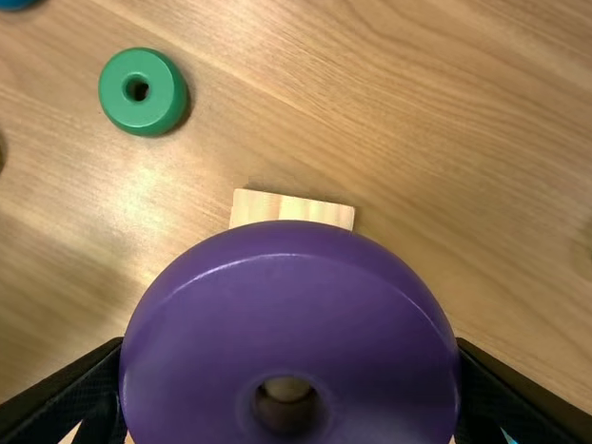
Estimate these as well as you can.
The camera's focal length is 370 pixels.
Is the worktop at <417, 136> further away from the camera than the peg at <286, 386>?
Yes.
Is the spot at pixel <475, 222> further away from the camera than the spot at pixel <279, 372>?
Yes.
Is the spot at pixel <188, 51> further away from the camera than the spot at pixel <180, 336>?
Yes.
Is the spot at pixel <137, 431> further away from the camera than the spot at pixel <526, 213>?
No.
